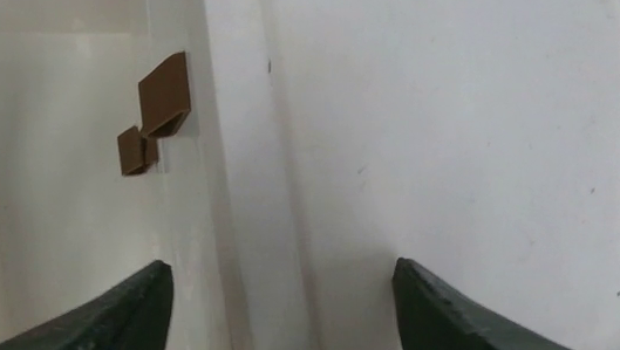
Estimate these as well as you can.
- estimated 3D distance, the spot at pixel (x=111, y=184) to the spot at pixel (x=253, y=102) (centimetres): 26
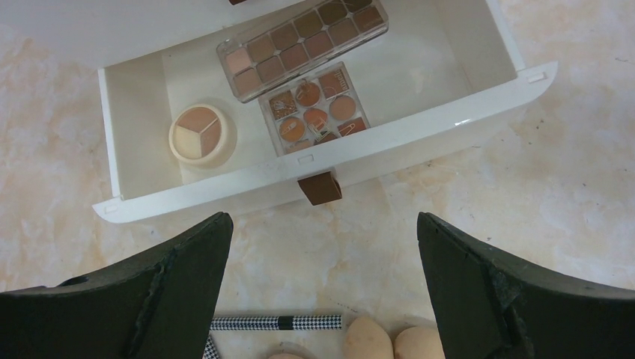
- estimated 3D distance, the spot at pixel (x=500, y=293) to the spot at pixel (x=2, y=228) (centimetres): 41
